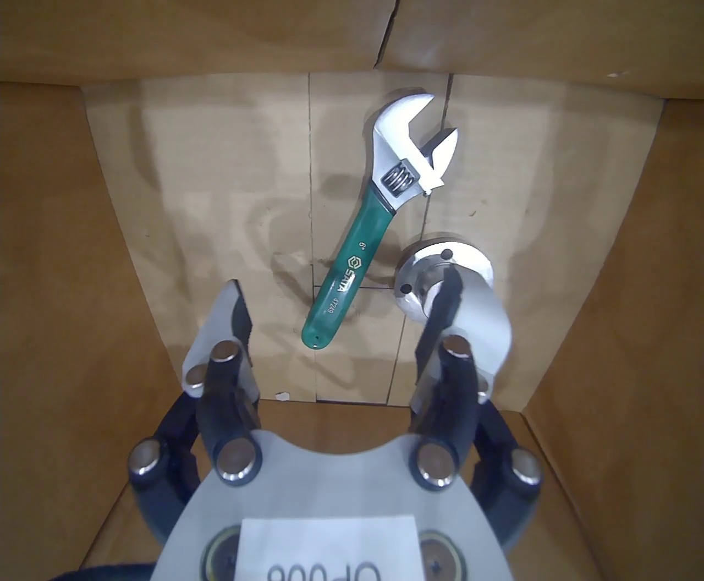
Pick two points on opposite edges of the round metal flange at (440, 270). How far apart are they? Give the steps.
Real span ≈ 5.4 cm
Opposite edges: (394, 295), (479, 251)
Span in the image = √((479 - 394)² + (295 - 251)²) = 96 px
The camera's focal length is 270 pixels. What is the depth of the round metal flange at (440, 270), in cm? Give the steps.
Depth = focal length × real span / span in the image = 270 × 5.4 / 96 = 15.2 cm
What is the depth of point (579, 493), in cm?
15.0
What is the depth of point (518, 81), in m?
0.108
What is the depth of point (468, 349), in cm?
8.3
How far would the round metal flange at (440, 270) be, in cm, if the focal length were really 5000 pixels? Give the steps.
Depth = focal length × real span / span in the image = 5000 × 5.4 / 96 = 281.2 cm
